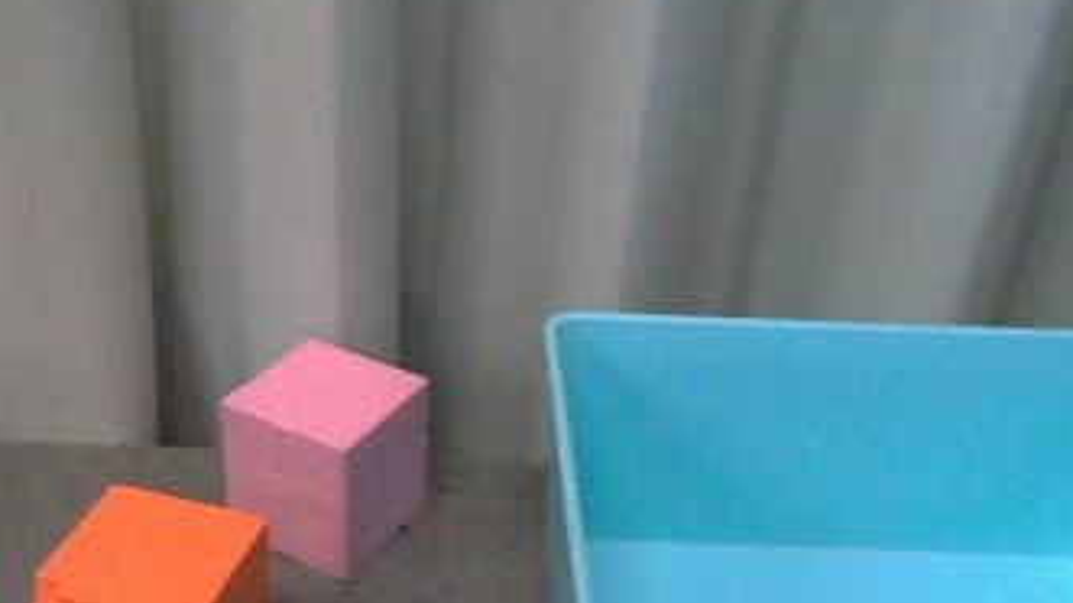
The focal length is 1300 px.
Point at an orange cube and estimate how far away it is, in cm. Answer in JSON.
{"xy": [160, 565], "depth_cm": 41.6}
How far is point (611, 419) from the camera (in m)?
0.500
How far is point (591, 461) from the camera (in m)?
0.511
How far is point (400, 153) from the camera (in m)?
0.548
